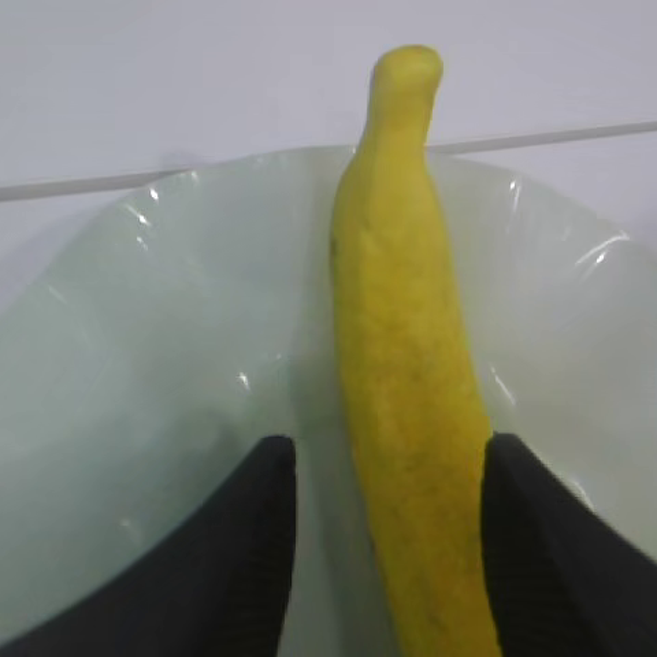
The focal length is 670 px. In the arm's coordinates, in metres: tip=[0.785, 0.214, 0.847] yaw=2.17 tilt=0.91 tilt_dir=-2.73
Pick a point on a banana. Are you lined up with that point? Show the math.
Banana: pixel (405, 385)
Where the gripper would land, going straight down: (321, 555)
Gap right in the image ≈ 0.015 m
Gap up in the image ≈ 0.038 m
Image right, in the arm's axes = (cos(yaw), sin(yaw)) = (cos(2.17), sin(2.17)) = (-0.564, 0.826)
Image up, in the arm's axes = (-sin(yaw), cos(yaw)) = (-0.826, -0.564)
Move = gap right × image right + gap up × image up = 0.015 × (-0.564, 0.826) + 0.038 × (-0.826, -0.564) = (-0.040, -0.009) m
Target = tip + move = (0.785, 0.214) + (-0.040, -0.009) = (0.745, 0.205) m
Distance to move = √((-0.040)² + (-0.009)²) = 0.041 m
Lined up (within 0.02 m)? 0.041 ≥ 0.02, so no
